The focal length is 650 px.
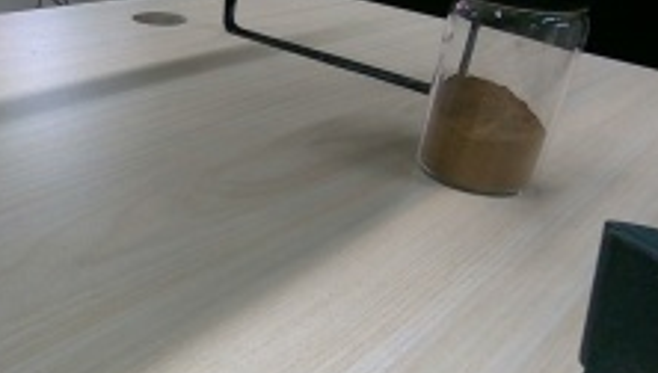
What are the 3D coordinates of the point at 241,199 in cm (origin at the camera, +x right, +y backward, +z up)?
(-3.9, -28.2, -0.6)

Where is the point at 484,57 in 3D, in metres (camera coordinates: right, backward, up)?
(0.067, -0.298, 0.057)

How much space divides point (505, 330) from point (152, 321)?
0.390 ft

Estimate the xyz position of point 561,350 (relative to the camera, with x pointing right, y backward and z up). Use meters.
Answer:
(0.075, -0.223, -0.054)

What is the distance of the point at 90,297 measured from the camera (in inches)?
8.11

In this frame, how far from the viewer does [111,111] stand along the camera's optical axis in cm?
35.1

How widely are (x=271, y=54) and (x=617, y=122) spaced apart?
23.9 centimetres

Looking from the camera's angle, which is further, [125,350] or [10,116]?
[10,116]

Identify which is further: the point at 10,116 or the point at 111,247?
the point at 10,116

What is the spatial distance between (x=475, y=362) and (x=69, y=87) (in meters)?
0.289

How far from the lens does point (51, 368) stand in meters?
0.175

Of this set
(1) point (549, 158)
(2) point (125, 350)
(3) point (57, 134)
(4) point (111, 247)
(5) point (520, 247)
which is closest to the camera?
(2) point (125, 350)

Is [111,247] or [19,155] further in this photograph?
[19,155]

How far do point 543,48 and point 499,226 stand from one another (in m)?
0.078

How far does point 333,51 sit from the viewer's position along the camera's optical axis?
0.517 meters

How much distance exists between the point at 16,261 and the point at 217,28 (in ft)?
1.207

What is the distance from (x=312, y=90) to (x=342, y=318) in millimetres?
236

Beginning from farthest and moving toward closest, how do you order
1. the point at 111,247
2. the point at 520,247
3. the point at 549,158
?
1. the point at 549,158
2. the point at 520,247
3. the point at 111,247

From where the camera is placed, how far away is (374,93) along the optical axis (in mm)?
436

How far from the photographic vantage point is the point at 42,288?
8.10 inches

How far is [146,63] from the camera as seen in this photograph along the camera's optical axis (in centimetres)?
43.5

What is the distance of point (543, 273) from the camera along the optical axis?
265mm

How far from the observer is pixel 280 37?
53.6 cm
